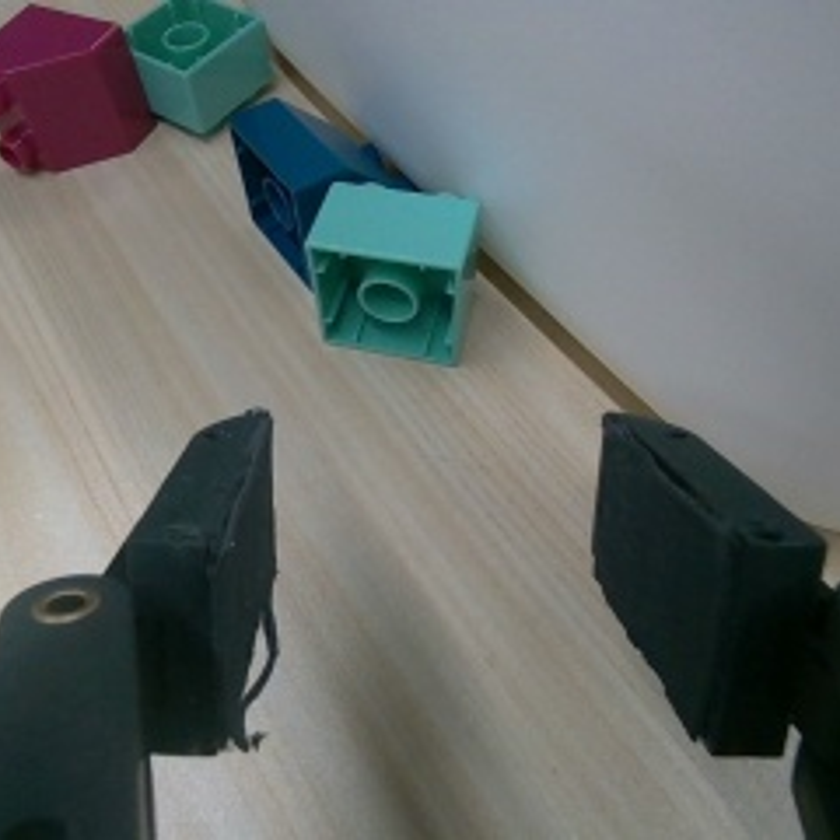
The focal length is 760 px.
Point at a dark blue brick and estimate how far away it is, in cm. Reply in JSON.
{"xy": [295, 187], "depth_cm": 15.9}
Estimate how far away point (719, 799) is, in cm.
12.1
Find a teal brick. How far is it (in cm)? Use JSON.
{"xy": [390, 271], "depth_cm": 15.4}
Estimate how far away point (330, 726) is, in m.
0.131
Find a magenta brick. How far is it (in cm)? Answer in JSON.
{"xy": [57, 85], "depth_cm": 19.6}
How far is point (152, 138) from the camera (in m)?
0.220
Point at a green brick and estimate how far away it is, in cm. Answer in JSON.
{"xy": [194, 61], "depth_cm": 20.9}
